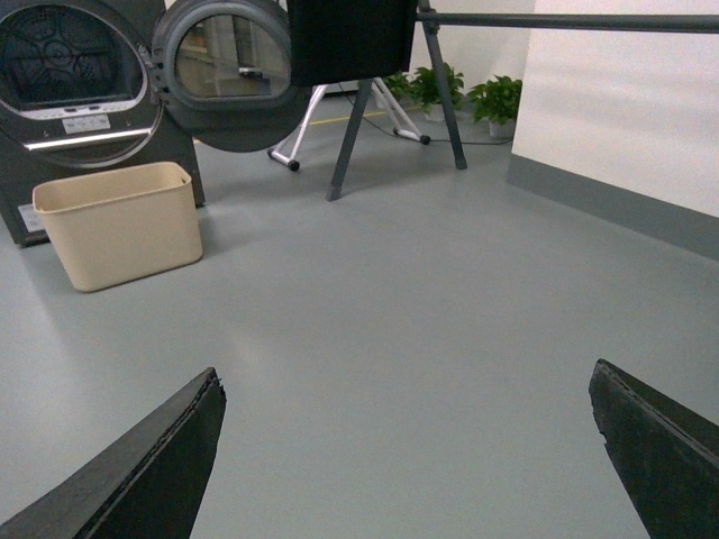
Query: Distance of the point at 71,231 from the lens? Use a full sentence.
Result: From the look of it, the point at 71,231 is 1070 millimetres from the camera.
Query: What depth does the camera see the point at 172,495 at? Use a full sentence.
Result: The distance between the camera and the point at 172,495 comes out to 78 millimetres.
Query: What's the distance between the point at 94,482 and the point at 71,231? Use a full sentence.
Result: Measured in 3D, the distance from the point at 94,482 to the point at 71,231 is 1206 millimetres.
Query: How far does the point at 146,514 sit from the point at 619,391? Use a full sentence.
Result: The point at 619,391 and the point at 146,514 are 90 millimetres apart.
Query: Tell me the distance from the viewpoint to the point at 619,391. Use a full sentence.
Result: The camera is separated from the point at 619,391 by 89 millimetres.
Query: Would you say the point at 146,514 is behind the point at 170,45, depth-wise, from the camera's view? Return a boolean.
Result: False
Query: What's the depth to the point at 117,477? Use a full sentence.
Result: The picture puts the point at 117,477 at a depth of 67 millimetres.
